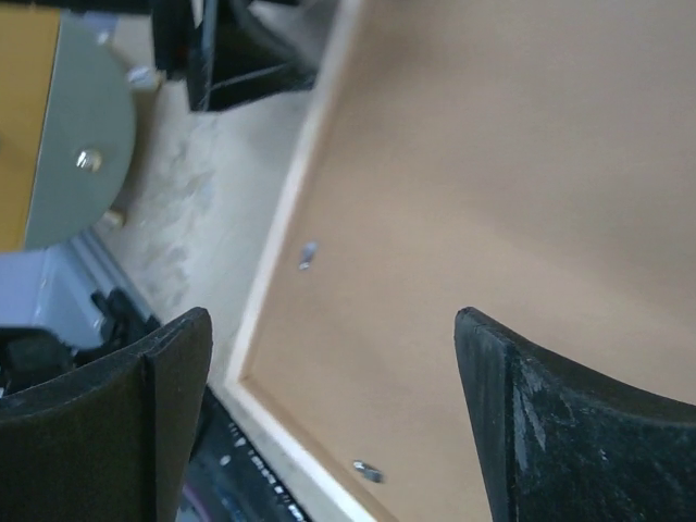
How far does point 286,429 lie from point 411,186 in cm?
19.6

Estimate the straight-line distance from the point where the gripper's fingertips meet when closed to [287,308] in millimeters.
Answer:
206

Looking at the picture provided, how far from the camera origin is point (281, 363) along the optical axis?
1.172 ft

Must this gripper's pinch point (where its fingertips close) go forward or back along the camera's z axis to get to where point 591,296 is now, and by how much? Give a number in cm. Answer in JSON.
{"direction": "forward", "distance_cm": 7.2}

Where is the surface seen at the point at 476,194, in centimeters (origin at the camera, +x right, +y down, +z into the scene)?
(6.9, -3.6, 25.5)

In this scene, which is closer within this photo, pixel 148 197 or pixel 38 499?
pixel 38 499

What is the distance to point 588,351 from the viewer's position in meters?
0.222

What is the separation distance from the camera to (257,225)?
370 millimetres

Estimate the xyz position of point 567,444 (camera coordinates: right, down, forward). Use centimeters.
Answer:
(3.7, 3.1, 7.9)

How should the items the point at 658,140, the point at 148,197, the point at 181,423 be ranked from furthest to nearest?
the point at 148,197 → the point at 658,140 → the point at 181,423

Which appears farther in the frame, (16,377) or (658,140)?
(16,377)

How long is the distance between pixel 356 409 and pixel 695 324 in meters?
0.193

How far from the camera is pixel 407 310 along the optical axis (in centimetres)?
28.5

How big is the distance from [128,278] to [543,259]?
429 mm

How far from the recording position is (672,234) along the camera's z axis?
0.201 meters

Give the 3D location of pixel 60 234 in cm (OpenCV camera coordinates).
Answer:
(-27.8, -2.6, 44.8)

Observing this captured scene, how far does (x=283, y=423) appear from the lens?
0.346 m

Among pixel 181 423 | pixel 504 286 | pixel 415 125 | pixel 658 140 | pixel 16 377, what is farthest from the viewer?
pixel 16 377

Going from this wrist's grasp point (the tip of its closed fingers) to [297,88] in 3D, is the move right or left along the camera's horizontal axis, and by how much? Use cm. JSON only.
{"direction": "left", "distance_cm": 2.7}

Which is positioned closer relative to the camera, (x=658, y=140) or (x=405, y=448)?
(x=658, y=140)

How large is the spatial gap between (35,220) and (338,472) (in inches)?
13.77

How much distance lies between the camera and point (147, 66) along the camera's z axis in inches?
17.84

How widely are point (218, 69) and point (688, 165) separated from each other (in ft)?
0.746

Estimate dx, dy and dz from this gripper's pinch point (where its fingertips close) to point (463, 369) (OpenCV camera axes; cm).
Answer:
(3.9, 1.5, -0.8)

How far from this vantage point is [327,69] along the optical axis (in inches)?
12.16

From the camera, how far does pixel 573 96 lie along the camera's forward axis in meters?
0.224

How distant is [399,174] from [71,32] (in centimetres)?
29.1
